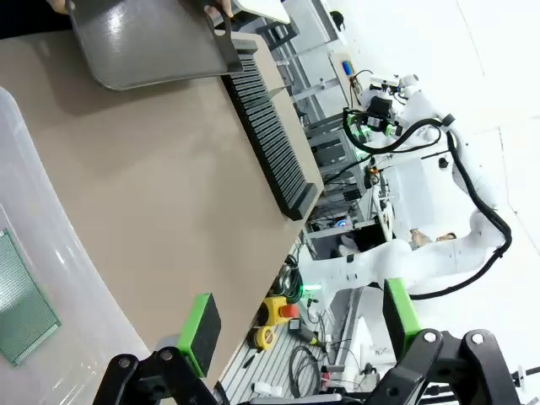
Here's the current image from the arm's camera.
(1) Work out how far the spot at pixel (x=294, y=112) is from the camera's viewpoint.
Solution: 40.1 in
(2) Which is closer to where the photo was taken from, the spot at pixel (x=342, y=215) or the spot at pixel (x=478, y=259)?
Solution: The spot at pixel (x=478, y=259)
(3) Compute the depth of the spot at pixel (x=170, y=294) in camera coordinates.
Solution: 16.3 in
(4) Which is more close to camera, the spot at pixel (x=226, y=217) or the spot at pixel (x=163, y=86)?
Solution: The spot at pixel (x=163, y=86)
